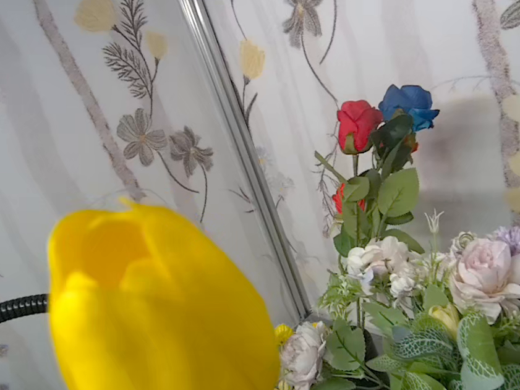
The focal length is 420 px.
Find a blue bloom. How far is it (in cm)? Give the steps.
Position in the image: (410, 99)
Edge pixels: (384, 96), (436, 116)
Size in the image = √((436 - 384)² + (116 - 96)²) = 56 px
Actual size ≈ 6.5 cm
Depth = focal length · actual size / size in the image = 420 · 6.5 / 56 = 48.8 cm
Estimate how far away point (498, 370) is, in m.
0.256
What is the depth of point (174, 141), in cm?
86.8
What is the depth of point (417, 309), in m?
0.372
